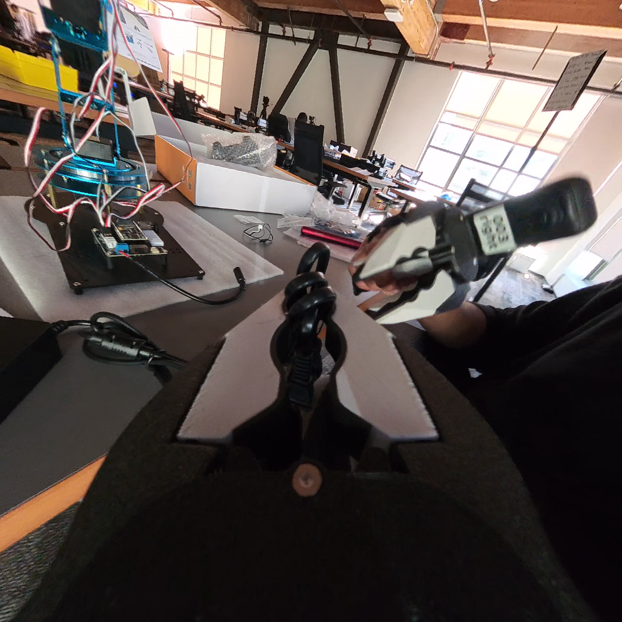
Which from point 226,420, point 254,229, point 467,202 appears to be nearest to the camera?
point 226,420

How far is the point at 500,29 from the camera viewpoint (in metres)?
4.34

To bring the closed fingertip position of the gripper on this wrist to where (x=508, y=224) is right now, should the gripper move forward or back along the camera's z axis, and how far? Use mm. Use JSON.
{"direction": "forward", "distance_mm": 70}

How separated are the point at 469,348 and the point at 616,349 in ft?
0.60

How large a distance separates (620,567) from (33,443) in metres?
0.36

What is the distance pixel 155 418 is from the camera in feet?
0.22

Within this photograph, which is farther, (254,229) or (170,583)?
(254,229)

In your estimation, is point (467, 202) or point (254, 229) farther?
point (467, 202)

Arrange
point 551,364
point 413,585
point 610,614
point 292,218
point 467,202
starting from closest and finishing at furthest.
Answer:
1. point 413,585
2. point 610,614
3. point 551,364
4. point 292,218
5. point 467,202

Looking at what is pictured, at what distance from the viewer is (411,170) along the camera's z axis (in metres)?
4.56

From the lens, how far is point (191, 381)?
77mm

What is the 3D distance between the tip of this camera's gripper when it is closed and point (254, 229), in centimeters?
44.9

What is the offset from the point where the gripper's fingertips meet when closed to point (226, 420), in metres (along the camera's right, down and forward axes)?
(-0.021, 0.042, -0.086)

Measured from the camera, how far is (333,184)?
8.247 ft

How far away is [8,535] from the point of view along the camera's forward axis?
135 millimetres

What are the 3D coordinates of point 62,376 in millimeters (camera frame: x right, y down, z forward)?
(-180, 47, 190)

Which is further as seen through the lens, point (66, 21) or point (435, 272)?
point (66, 21)

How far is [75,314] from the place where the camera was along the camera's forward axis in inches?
9.22

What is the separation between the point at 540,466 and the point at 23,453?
362mm

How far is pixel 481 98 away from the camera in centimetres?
496.1

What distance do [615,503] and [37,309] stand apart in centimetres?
46.4

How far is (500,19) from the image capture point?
3919 millimetres

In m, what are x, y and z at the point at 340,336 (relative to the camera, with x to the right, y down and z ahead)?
(0.011, 0.009, 0.097)

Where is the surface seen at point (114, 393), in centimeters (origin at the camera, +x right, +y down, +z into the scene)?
(-14.3, 6.0, 19.0)

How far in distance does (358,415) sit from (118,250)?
31.9 cm

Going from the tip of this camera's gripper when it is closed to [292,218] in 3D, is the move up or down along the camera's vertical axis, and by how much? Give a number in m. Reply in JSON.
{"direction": "up", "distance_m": 0.214}

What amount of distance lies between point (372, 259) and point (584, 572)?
0.806ft
